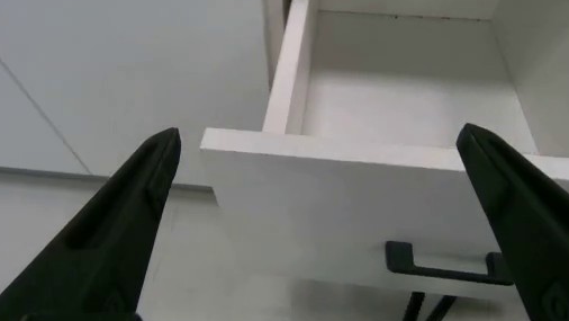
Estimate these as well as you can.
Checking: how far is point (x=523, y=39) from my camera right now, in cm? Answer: Somewhere near 46.7 cm.
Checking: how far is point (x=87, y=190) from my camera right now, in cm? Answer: It's 84.6 cm away.
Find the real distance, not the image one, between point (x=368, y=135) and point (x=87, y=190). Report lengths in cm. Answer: 68.6 cm or so.
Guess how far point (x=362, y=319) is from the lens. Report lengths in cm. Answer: 65.2 cm or so.
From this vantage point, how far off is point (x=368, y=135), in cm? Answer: Roughly 45.5 cm from the viewpoint.
